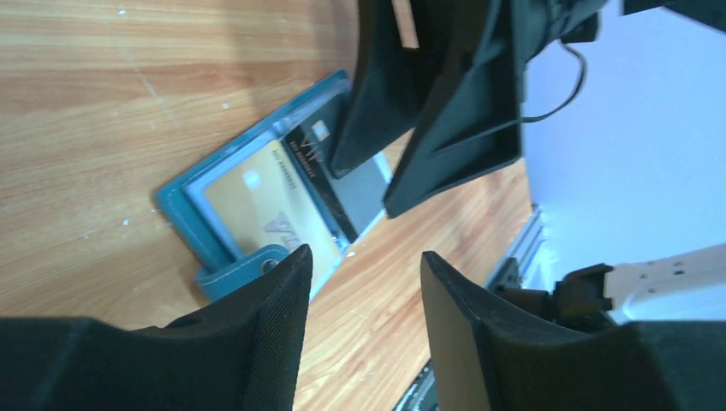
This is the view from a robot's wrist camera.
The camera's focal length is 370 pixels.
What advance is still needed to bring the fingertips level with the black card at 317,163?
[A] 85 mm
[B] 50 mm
A

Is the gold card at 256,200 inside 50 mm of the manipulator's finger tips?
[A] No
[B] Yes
A

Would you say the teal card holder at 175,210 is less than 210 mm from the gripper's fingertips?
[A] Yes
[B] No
A

